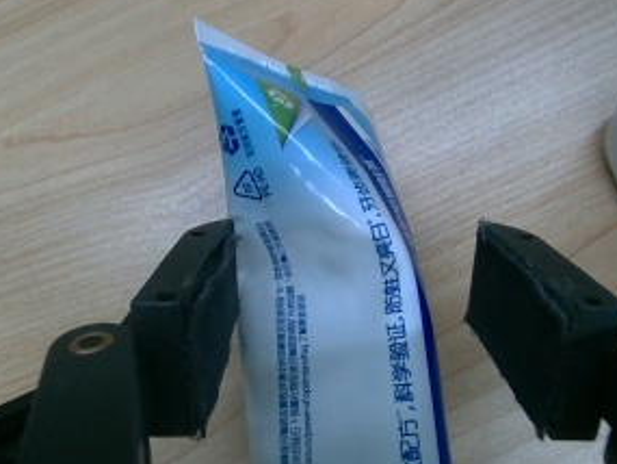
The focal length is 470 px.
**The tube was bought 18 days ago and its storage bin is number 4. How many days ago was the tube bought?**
18 days ago

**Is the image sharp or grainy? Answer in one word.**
Grainy

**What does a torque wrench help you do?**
It helps you tighten a bolt or nut to a specific torque.

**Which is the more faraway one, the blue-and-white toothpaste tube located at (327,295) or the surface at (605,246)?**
The surface at (605,246).

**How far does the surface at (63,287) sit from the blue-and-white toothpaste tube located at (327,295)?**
8.6 cm.

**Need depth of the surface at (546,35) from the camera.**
13.7 cm.

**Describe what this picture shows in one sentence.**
A blue and white tube with Chinese text lies on a light wood-grain surface between two black gripper fingers.

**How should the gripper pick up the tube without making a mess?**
Grip it gently around the body so the contents are not squeezed out.

